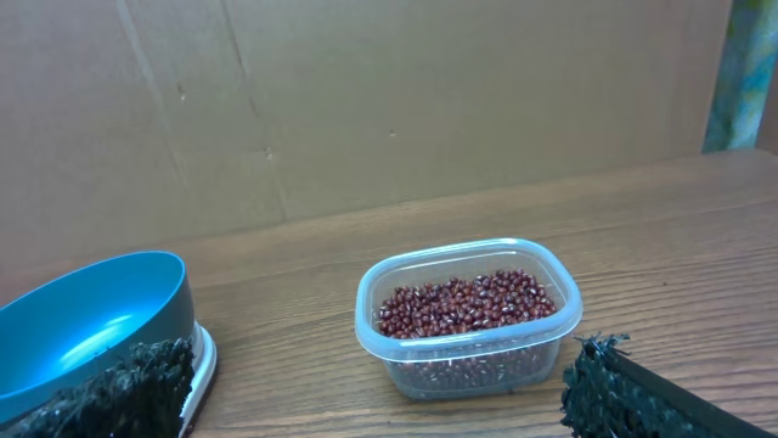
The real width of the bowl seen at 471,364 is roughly 6 in.
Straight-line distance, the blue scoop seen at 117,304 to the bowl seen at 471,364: 13 in.
